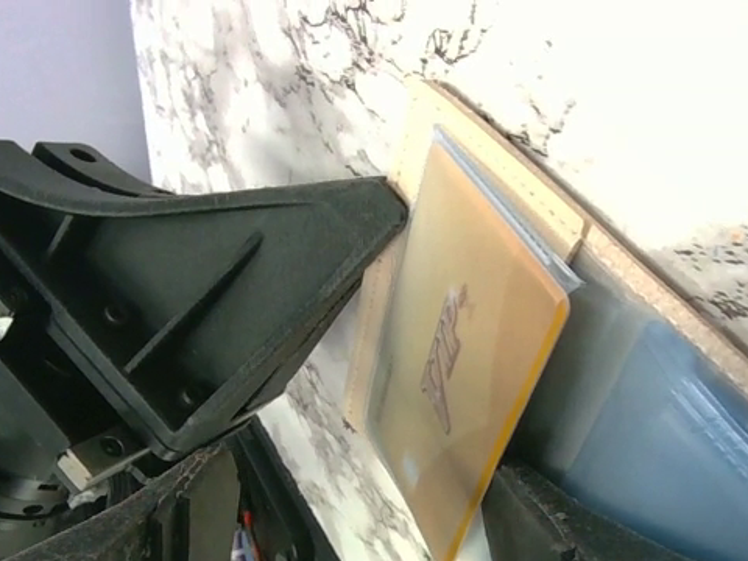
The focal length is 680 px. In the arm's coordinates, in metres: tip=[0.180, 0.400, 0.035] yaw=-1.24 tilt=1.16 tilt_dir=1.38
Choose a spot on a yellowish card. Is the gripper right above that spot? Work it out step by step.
Yellowish card: at (468, 391)
Spot straight below the gripper: (440, 442)
Gap right in the picture ≈ 0.011 m
Gap up in the picture ≈ 0.017 m
Picture right, in the arm's axes = (cos(yaw), sin(yaw)) = (cos(-1.24), sin(-1.24)) = (0.325, -0.946)
Picture up, in the arm's axes = (-sin(yaw), cos(yaw)) = (0.946, 0.325)
Move = gap right × picture right + gap up × picture up = 0.011 × (0.325, -0.946) + 0.017 × (0.946, 0.325) = (0.020, -0.005) m
New position = tip + move = (0.180, 0.400) + (0.020, -0.005) = (0.200, 0.395) m
Length of the move = √(0.020² + (-0.005)²) = 0.021 m
Lined up (within 0.02 m)? 0.021 ≥ 0.02, so no
